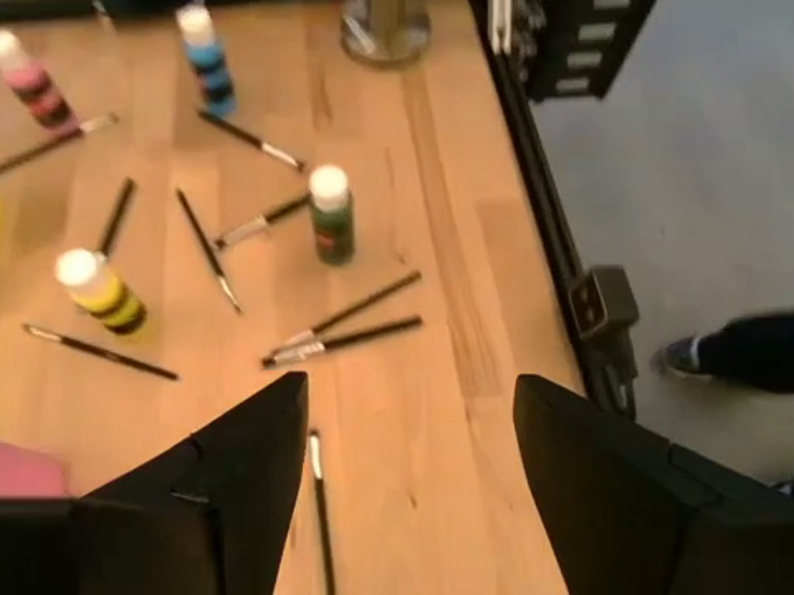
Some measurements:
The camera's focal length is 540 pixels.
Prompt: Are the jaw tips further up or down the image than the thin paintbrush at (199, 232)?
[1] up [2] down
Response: 2

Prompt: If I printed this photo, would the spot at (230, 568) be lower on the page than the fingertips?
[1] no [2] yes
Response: 2

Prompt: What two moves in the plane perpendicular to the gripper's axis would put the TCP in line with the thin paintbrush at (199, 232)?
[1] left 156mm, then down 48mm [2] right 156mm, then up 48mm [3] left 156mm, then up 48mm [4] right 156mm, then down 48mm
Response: 1

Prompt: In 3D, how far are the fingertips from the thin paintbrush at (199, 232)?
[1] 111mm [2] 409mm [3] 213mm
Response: 2

